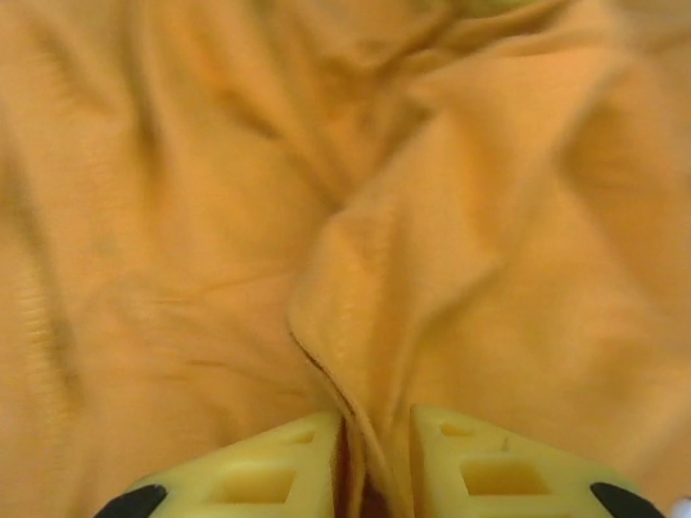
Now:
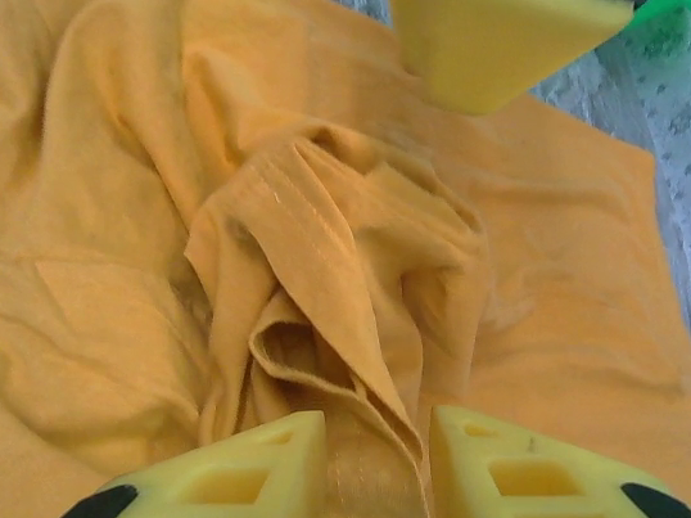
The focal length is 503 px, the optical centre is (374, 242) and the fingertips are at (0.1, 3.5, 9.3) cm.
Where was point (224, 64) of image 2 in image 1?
out of view
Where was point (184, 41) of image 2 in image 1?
out of view
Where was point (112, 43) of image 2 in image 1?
[189, 1]
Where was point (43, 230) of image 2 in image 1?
[202, 253]
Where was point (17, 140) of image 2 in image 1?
[134, 154]
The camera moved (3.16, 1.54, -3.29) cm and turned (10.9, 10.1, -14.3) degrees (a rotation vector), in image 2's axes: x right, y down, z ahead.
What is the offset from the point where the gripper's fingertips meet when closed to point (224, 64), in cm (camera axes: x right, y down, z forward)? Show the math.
In image 1: out of view, so can't triangulate
Depth ≈ 22.8 cm
Right of the camera = (x − centre x) × depth ÷ focal length = (224 − 374) × 22.8 ÷ 503 = -6.8 cm
Down from the camera = (y − centre y) × depth ÷ focal length = (64 − 242) × 22.8 ÷ 503 = -8.1 cm
From the fingertips = (right, down, depth) − fingertips = (-6.8, -8.1, 22.8) − (0.1, 3.5, 9.3) = (-6.9, -11.6, 13.5) cm
Is that point where the fingertips would close? no
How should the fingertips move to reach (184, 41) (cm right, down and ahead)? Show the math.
In image 1: out of view, so can't triangulate
Depth ≈ 21.6 cm
Right of the camera = (x − centre x) × depth ÷ focal length = (184 − 374) × 21.6 ÷ 503 = -8.2 cm
Down from the camera = (y − centre y) × depth ÷ focal length = (41 − 242) × 21.6 ÷ 503 = -8.6 cm
From the fingertips = (right, down, depth) − fingertips = (-8.2, -8.6, 21.6) − (0.1, 3.5, 9.3) = (-8.3, -12.1, 12.3) cm
Is that point where the fingertips would close? no
